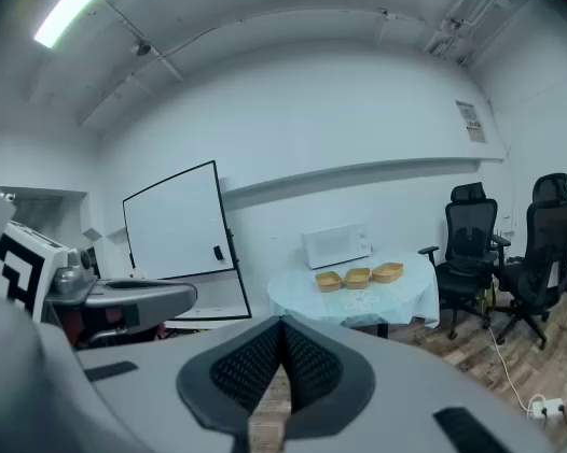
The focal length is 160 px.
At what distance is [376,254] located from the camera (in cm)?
108.8

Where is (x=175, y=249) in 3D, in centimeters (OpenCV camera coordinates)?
(-96.0, 18.9, 128.3)

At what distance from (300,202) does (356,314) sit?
1127 millimetres

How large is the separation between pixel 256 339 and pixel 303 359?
0.029 m

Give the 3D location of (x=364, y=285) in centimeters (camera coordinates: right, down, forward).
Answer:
(36.2, 26.0, 64.8)

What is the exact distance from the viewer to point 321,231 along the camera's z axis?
41.76 inches

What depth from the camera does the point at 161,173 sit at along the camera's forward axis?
1.460 metres

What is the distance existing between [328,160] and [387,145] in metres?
0.585

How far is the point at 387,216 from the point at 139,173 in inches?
106.49

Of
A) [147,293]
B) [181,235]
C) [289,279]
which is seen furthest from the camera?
[181,235]

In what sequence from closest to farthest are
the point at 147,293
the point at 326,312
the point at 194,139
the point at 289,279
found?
1. the point at 147,293
2. the point at 326,312
3. the point at 289,279
4. the point at 194,139

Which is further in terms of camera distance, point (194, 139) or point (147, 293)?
point (194, 139)

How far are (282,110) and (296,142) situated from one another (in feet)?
1.186

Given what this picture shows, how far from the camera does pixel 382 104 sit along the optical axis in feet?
4.051

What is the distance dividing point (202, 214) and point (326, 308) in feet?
3.758

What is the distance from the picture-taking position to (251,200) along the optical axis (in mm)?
1524

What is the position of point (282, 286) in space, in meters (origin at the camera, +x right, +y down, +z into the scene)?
(-0.004, 0.347, 0.897)

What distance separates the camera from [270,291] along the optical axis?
0.867 meters

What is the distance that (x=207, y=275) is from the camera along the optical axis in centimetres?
156.9

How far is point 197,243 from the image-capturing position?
1256 mm

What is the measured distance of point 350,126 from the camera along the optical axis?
4.169ft

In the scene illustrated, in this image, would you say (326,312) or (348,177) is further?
(348,177)

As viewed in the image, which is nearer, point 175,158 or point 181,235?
point 181,235
